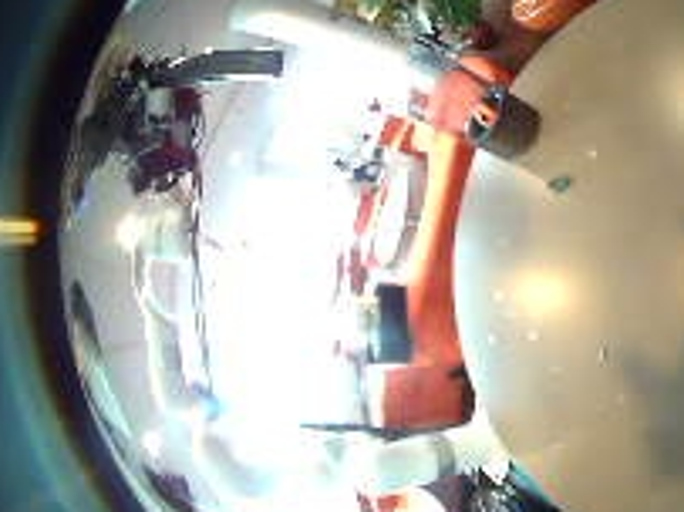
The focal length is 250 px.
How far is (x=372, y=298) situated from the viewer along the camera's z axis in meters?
1.398

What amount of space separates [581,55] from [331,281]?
5.413 meters

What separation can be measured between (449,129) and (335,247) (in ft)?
17.853

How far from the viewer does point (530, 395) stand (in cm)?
27.4

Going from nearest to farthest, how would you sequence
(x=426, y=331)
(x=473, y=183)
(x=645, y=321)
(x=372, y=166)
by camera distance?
(x=645, y=321)
(x=473, y=183)
(x=426, y=331)
(x=372, y=166)

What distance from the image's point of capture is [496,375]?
0.358 m

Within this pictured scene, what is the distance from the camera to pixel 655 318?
4.10 inches

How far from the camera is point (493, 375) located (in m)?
0.367

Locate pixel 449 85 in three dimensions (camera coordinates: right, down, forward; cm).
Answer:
(12.3, -24.9, 30.8)

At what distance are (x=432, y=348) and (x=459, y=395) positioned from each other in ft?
2.569

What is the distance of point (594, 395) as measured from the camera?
0.167 metres

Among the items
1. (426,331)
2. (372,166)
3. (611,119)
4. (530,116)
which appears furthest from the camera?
(372,166)

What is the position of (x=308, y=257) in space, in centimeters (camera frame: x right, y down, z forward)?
(-66.9, 3.4, 556.7)

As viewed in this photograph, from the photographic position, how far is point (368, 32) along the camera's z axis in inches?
93.07

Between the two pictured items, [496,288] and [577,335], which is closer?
[577,335]

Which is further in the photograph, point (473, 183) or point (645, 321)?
point (473, 183)

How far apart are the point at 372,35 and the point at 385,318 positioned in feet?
9.529

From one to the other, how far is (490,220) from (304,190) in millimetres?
5370

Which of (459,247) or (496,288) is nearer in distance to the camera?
(496,288)

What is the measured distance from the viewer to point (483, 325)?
41.2 centimetres

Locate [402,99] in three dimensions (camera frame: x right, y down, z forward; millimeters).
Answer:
(62, -222, 334)

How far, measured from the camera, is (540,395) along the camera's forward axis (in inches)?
9.98

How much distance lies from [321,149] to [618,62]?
5651 millimetres
